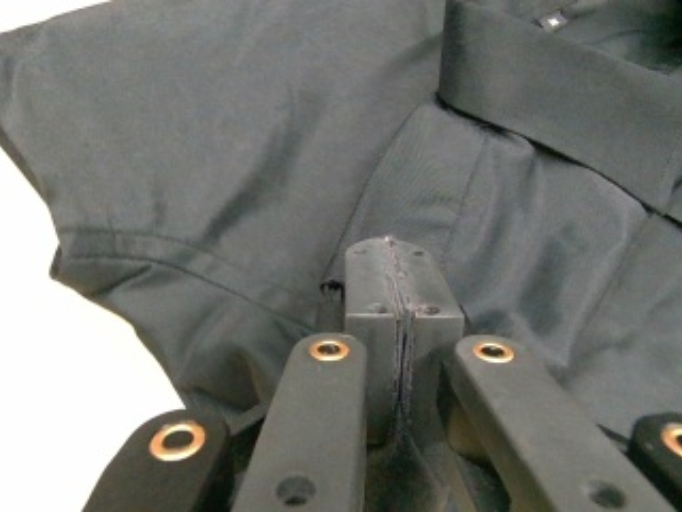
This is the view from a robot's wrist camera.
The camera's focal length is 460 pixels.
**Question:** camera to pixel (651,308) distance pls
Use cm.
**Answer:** 19.7 cm

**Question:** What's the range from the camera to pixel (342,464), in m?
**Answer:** 0.052 m

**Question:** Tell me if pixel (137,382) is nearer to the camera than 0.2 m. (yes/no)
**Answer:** Yes

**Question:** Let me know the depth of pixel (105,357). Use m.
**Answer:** 0.159 m

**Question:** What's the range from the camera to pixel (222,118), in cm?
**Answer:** 19.5 cm

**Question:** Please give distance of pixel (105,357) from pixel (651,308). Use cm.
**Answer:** 21.8 cm

